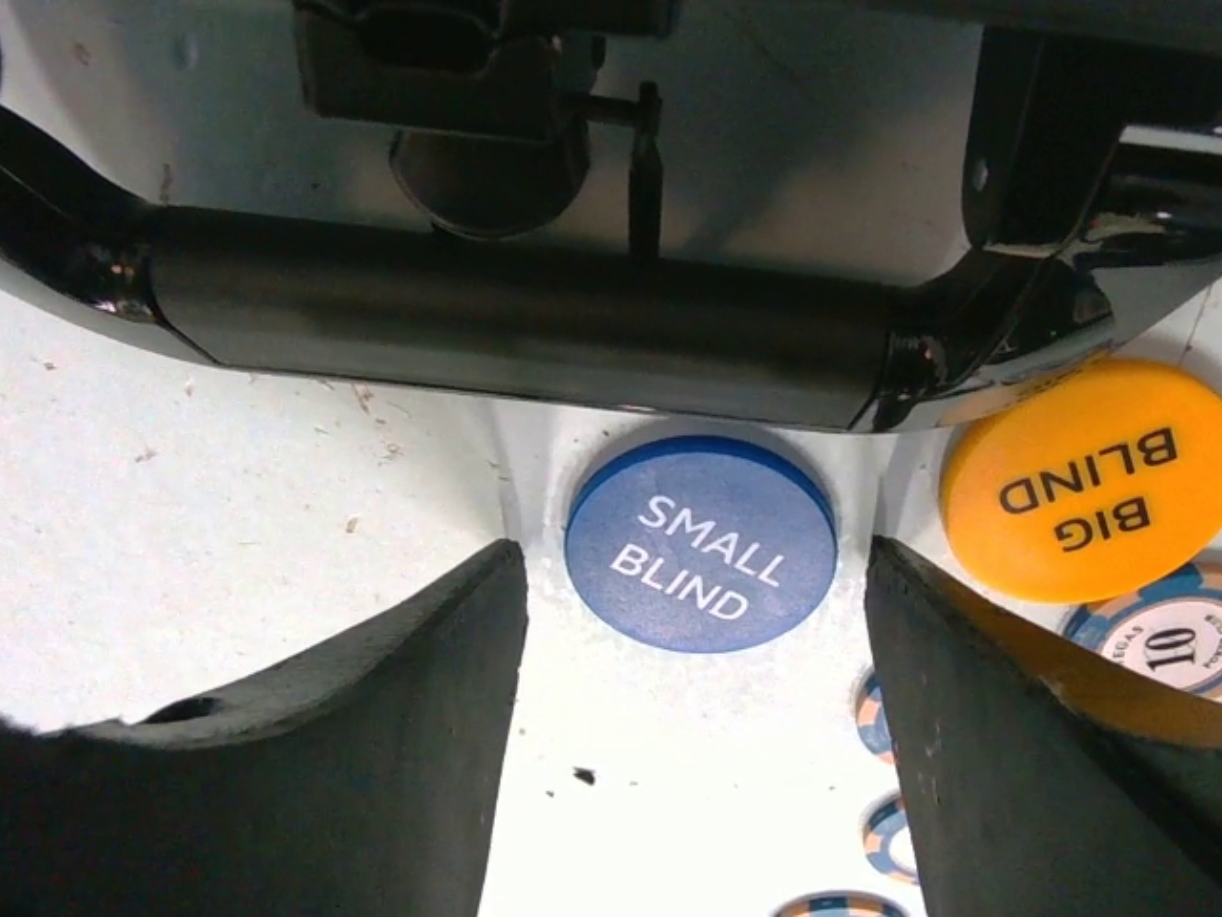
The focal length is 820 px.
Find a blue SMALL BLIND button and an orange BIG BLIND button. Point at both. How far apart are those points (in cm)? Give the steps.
Blue SMALL BLIND button: pixel (699, 524), depth: about 14.2 cm
Orange BIG BLIND button: pixel (1093, 478), depth: about 13.4 cm
Difference in the image plane: about 6.5 cm
Depth difference = 14.2 - 13.4 = 0.8 cm
Total distance = sqrt(difference in the image plane^2 + depth difference^2) = sqrt(6.5^2 + 0.8^2) = 6.5 cm
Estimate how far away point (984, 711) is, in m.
0.09
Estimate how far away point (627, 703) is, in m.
0.18
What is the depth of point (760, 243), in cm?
11.7
